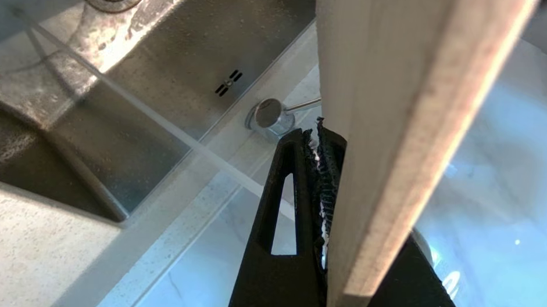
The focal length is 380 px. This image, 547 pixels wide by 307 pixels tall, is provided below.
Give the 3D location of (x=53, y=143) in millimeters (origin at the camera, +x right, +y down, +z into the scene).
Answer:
(-319, -14, 548)

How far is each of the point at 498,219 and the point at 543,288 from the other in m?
0.108

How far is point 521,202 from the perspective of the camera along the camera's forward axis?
0.558 metres

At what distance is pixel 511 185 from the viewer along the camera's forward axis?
56.8 cm

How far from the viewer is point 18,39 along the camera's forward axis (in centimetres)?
45.9

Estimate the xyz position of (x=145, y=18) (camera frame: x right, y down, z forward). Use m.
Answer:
(-0.198, -0.210, 0.584)

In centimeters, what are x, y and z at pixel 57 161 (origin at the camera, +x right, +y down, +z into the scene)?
(-29.3, 1.0, 51.3)

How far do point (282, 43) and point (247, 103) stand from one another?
112mm

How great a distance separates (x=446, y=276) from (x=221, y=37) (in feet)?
1.623

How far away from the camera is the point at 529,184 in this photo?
22.29 inches

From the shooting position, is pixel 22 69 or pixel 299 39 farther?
pixel 299 39

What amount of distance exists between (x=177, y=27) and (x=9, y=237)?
38.9 centimetres

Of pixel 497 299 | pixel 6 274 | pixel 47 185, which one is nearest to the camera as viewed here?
pixel 6 274

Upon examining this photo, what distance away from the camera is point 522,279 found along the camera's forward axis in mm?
522

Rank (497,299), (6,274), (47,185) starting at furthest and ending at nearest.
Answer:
(497,299), (47,185), (6,274)

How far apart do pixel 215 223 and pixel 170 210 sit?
74 mm

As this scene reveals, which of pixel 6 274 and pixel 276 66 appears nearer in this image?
pixel 6 274

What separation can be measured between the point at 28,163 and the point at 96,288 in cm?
20.2

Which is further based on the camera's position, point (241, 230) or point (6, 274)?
point (241, 230)

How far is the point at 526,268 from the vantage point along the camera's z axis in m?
0.526

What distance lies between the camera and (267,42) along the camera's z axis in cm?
58.9

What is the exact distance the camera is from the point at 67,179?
1.608ft

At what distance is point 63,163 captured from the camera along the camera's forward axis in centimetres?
52.6
